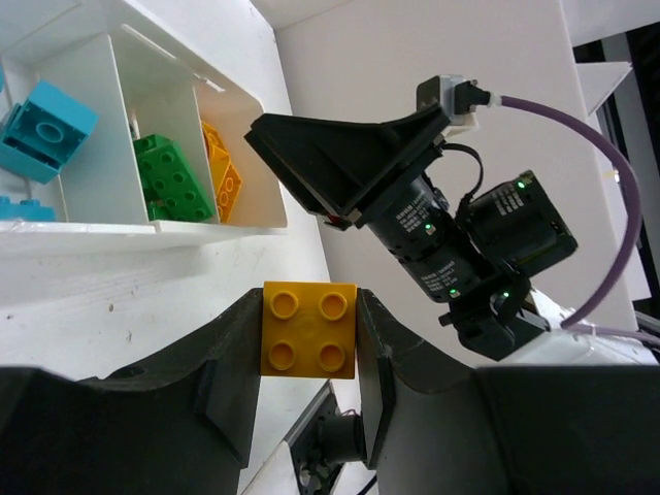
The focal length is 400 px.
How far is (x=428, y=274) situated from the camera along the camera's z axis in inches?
12.64

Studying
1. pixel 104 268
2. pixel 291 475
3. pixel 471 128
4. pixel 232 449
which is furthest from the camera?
pixel 291 475

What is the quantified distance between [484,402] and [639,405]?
0.012 m

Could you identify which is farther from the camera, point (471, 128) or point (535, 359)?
point (535, 359)

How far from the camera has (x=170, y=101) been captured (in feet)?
1.096

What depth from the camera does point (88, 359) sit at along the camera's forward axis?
263 mm

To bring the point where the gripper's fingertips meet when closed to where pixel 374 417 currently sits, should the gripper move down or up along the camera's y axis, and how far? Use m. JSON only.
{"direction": "down", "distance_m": 0.022}

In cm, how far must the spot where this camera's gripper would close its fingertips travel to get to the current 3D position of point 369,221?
14.1

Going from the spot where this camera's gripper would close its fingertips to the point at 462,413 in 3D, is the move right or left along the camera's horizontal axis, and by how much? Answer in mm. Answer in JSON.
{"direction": "right", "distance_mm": 20}

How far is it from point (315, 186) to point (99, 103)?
0.144 meters

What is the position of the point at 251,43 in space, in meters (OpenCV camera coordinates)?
(-0.138, -0.358, 0.683)

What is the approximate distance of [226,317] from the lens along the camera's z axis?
112 millimetres

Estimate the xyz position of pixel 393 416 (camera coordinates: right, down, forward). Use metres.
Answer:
(0.010, 0.028, 0.068)

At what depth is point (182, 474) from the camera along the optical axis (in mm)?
66

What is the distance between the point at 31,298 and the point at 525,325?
1.180ft

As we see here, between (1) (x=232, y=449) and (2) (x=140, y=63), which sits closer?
(1) (x=232, y=449)

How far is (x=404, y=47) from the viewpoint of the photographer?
0.811m

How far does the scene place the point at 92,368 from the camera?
0.867 feet

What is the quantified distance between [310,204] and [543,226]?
0.175m

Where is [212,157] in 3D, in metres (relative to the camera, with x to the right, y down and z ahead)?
(-0.110, -0.088, 0.370)

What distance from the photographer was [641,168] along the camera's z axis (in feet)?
10.310

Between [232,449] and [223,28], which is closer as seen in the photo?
[232,449]

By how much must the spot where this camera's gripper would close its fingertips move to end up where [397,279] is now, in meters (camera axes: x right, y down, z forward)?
(0.142, 0.039, 0.690)

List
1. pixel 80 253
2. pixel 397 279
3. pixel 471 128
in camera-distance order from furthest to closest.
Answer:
pixel 397 279, pixel 471 128, pixel 80 253

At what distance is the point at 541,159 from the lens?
75.7 cm

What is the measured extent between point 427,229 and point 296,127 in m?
0.123

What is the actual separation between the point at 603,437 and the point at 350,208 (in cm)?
23.7
